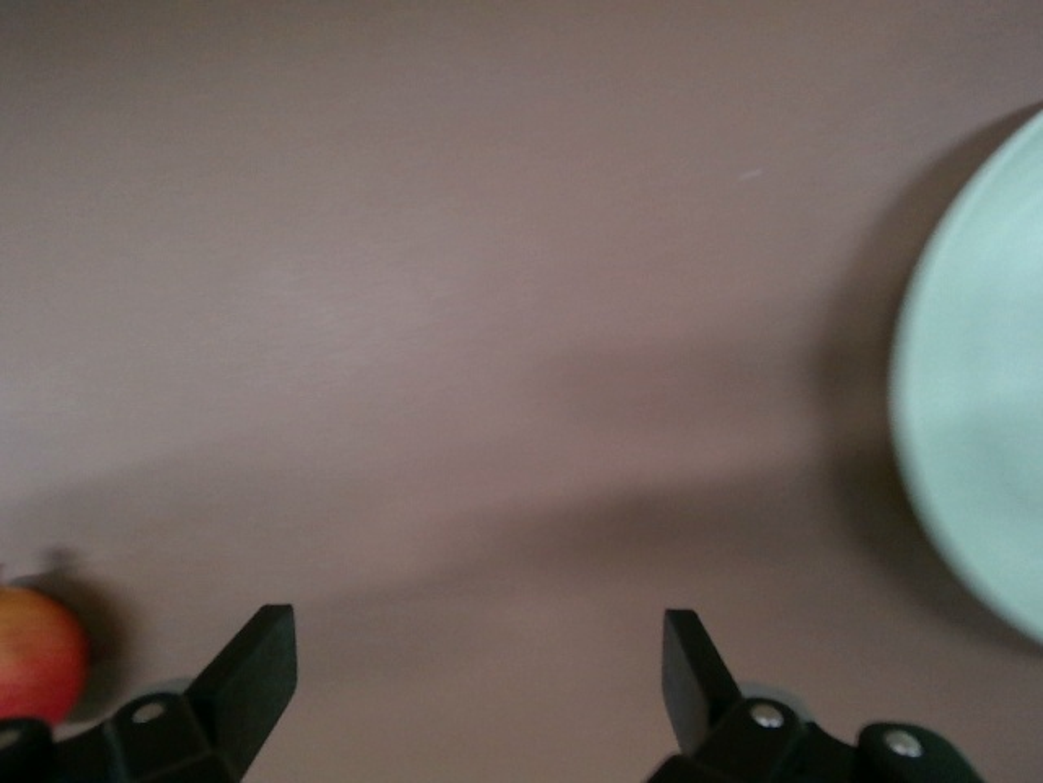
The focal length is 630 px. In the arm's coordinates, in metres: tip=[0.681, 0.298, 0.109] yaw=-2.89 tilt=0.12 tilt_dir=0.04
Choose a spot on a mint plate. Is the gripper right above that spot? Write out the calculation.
Mint plate: at (980, 408)
Going straight down, the gripper lands at: (526, 511)
Offset right in the image ≈ 0.173 m
Offset up in the image ≈ 0.044 m
Image right, in the arm's axes = (cos(yaw), sin(yaw)) = (cos(-2.89), sin(-2.89)) = (-0.969, -0.249)
Image up, in the arm's axes = (-sin(yaw), cos(yaw)) = (0.249, -0.969)
Move = offset right · image right + offset up · image up = 0.173 · (-0.969, -0.249) + 0.044 · (0.249, -0.969) = (-0.157, -0.086) m
New position = tip + move = (0.681, 0.298) + (-0.157, -0.086) = (0.524, 0.212) m
Length of the move = √((-0.157)² + (-0.086)²) = 0.179 m
Lined up (within 0.02 m)? 0.179 ≥ 0.02, so no
